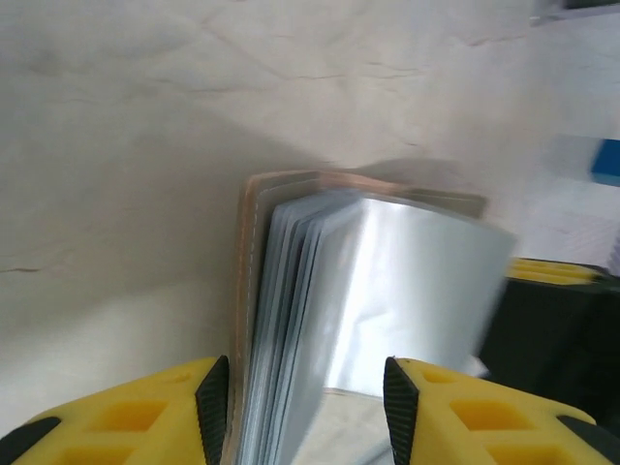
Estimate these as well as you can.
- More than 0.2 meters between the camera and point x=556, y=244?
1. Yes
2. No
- 1
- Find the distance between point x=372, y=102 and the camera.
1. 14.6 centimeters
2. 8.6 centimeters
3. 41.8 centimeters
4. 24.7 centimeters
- 1
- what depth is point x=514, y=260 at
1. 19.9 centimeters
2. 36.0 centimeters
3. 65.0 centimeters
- 1
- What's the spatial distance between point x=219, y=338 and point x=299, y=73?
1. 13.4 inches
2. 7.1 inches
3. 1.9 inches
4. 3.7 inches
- 4
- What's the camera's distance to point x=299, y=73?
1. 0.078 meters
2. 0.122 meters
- 2
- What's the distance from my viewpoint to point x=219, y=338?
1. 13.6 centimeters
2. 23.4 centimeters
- 1
